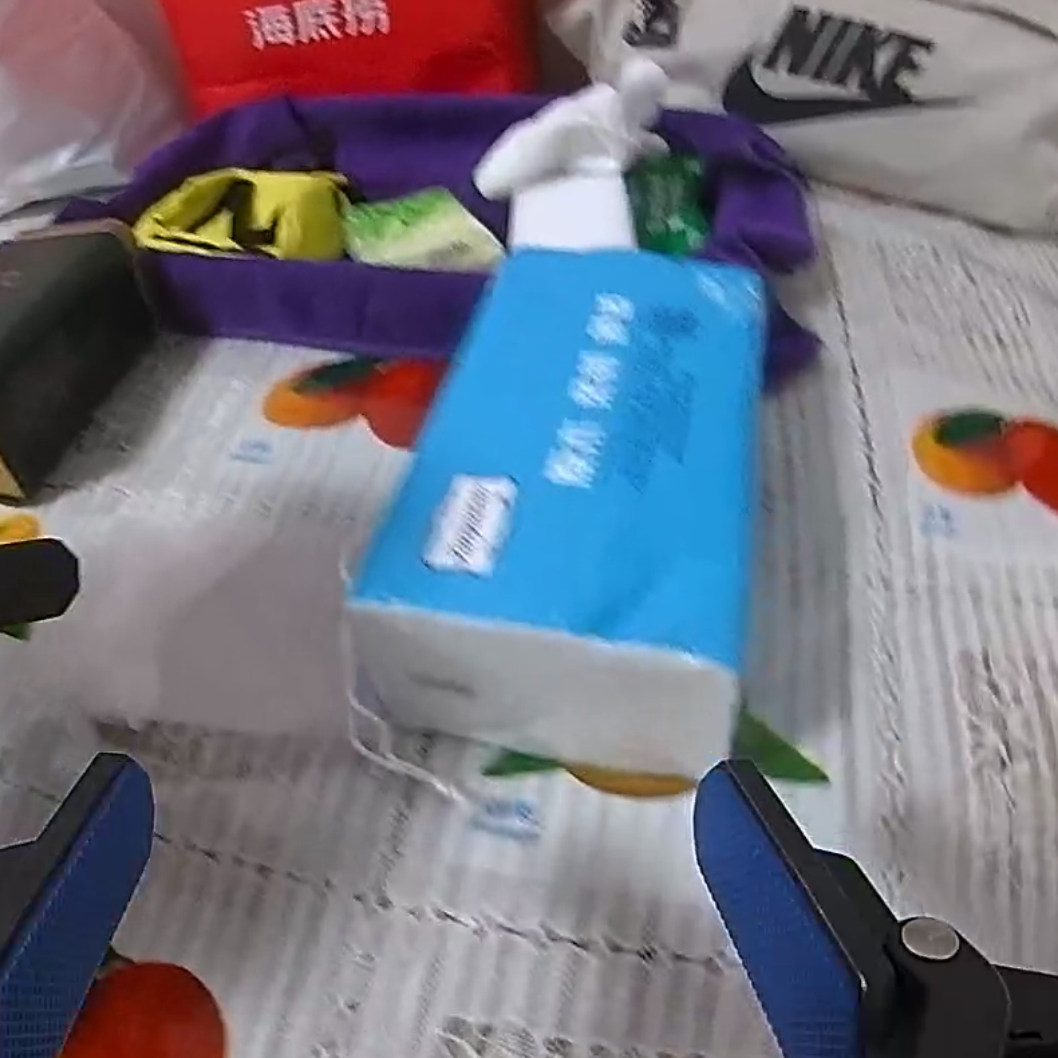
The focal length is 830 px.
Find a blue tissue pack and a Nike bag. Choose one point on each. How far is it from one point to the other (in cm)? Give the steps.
Blue tissue pack: pixel (552, 588), depth ≈ 16.9 cm
Nike bag: pixel (939, 68), depth ≈ 31.4 cm
Gap in the image plane ≈ 35.4 cm
Depth gap = 31.4 - 16.9 = 14.5 cm
Straight-line distance = √(gap in the image plane² + depth gap²) = √(35.4² + 14.5²) = 38.3 cm
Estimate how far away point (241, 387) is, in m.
0.330
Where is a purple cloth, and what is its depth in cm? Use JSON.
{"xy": [395, 147], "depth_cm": 46.1}
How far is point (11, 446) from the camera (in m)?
0.287
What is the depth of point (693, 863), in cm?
17.8
